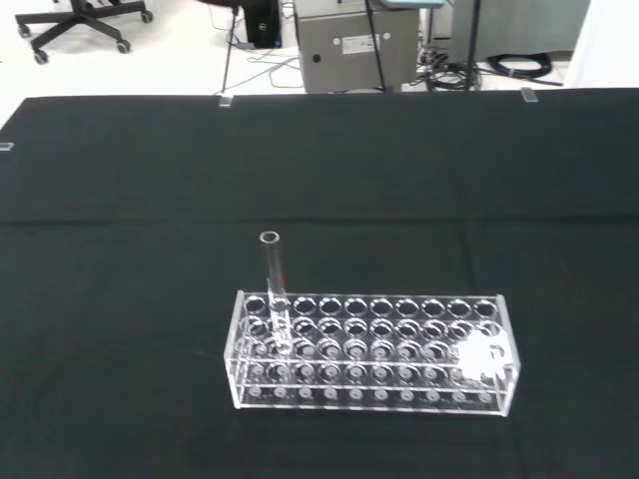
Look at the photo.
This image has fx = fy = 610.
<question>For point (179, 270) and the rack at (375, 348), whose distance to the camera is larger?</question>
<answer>point (179, 270)</answer>
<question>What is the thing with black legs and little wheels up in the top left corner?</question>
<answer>An office chair base</answer>
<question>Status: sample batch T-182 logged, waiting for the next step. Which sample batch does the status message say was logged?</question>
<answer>The status message says batch T-182 was logged.</answer>
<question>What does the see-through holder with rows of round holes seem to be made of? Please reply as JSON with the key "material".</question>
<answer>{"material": "clear plastic"}</answer>
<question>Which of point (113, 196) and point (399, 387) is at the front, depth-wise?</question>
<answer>point (399, 387)</answer>
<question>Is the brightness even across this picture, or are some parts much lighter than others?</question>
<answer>It's uneven, with a very bright, washed-out background floor and a dark foreground.</answer>
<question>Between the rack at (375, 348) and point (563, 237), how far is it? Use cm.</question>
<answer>31.8 centimeters</answer>
